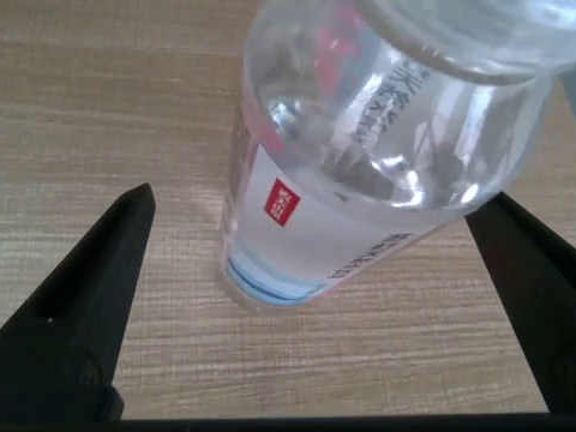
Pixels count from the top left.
Seen from the camera, which is farther off, the point at 179,343 or the point at 190,84?
A. the point at 179,343 B. the point at 190,84
Answer:
B
Tell me how far into the scene the point at 0,178 sits, measured from the camera.
A. 20.0 cm B. 10.0 cm C. 40.1 cm D. 80.4 cm
Answer:
A
From this vantage point, how far off is the point at 57,354?
A. 6.5 cm B. 1.2 cm C. 3.7 cm D. 2.1 cm
Answer:
A
Does the point at 114,72 appear closer to the camera than the point at 280,363 in this picture?
A. No B. Yes
Answer:
A
At what distance from the camera does the point at 35,197 appear?
A. 20.1 cm B. 38.3 cm
Answer:
A
